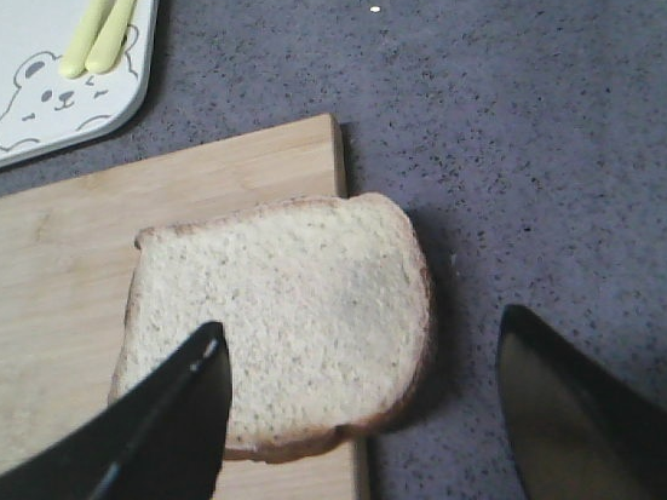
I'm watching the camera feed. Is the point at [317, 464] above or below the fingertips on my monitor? The point at [317, 464] appears below the fingertips in the picture.
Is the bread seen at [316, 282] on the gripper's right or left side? Left, that's it.
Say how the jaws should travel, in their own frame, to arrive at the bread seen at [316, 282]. Shift 21 millimeters left, 51 millimeters down and 123 millimeters forward.
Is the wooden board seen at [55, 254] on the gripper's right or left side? Left, that's it.
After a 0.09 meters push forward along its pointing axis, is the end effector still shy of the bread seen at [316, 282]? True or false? True.
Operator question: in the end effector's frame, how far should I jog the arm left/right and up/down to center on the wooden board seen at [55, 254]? Move 167 millimeters left and 73 millimeters down.
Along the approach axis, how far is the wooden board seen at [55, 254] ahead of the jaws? About 193 millimeters along the axis.
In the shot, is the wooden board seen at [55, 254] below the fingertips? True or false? False.
